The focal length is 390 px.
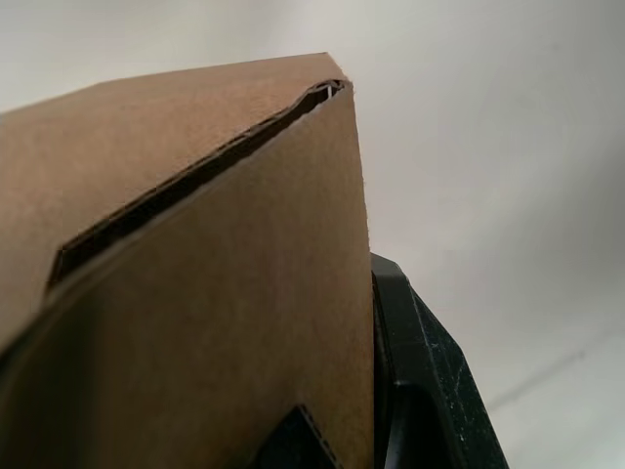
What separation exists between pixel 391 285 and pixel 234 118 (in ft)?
0.13

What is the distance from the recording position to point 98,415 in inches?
1.54

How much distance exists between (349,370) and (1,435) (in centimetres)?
4.4

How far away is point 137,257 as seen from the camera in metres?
0.04

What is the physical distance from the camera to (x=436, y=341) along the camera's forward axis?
6.5 cm

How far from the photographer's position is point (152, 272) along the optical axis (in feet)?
0.15

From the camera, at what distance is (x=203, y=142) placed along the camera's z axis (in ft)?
0.20

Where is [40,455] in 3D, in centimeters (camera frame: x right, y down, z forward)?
(-2.8, 2.3, 3.9)

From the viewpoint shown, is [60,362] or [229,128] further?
[229,128]

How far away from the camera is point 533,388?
0.682 ft

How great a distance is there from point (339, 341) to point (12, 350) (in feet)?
0.14

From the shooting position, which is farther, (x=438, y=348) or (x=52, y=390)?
(x=438, y=348)

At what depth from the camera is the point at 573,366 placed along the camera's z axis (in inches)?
8.27

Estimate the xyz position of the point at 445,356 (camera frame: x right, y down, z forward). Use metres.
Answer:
(0.022, 0.020, 0.064)

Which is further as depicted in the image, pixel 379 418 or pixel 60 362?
pixel 379 418

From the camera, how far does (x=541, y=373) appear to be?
0.677ft

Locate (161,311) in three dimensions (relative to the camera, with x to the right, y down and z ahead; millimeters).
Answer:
(-18, 9, 46)

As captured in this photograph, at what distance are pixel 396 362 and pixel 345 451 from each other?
1.6 cm

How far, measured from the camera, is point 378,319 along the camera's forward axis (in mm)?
68

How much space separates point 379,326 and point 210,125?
4.4 centimetres

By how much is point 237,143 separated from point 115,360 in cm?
3.4
